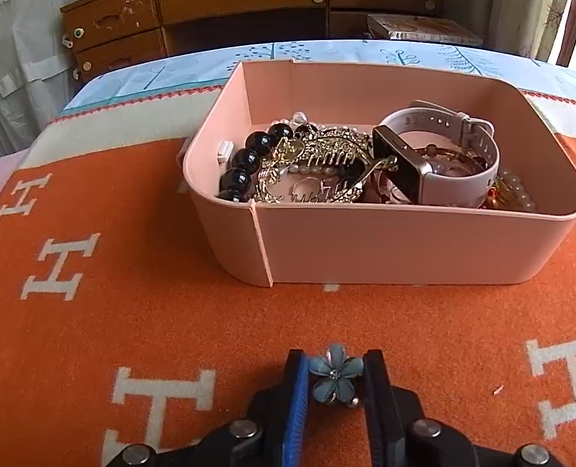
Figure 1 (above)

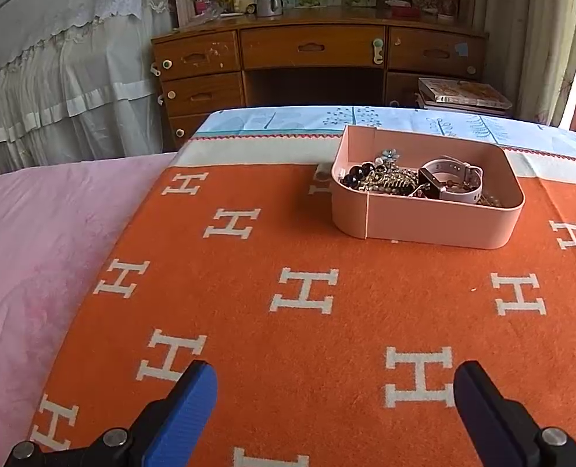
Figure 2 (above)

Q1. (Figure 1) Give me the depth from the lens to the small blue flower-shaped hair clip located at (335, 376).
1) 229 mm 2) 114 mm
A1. 2) 114 mm

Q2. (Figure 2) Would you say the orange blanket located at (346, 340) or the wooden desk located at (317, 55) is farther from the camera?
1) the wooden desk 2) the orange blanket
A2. 1) the wooden desk

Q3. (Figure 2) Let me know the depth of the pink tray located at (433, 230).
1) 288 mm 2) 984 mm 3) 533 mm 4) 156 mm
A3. 1) 288 mm

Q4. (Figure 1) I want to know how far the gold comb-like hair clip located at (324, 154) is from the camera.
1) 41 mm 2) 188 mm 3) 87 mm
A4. 2) 188 mm

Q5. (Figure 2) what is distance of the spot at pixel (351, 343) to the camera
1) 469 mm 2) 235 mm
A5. 2) 235 mm

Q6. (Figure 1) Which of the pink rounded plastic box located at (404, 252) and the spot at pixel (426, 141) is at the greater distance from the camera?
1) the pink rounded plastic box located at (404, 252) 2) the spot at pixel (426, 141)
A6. 2) the spot at pixel (426, 141)

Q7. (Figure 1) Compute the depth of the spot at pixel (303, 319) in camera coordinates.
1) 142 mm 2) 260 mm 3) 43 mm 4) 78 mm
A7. 1) 142 mm

